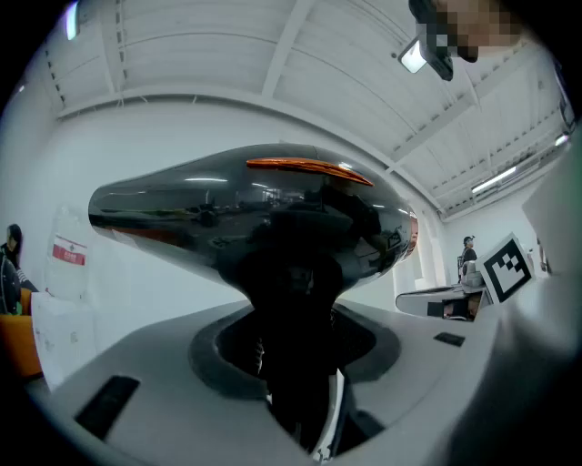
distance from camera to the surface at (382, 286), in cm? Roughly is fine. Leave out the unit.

127

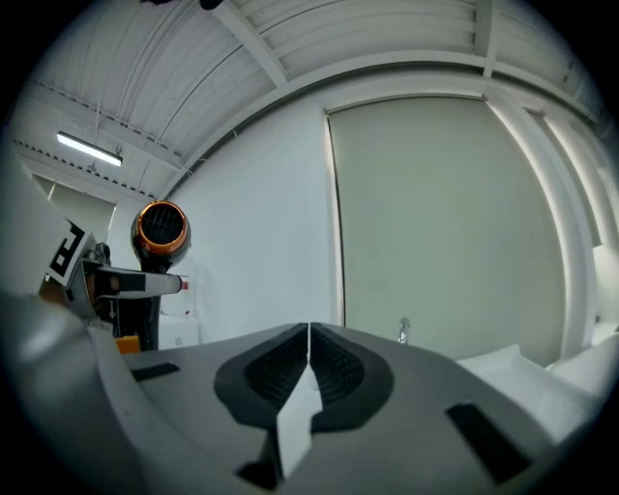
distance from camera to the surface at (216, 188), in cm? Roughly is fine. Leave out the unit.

113

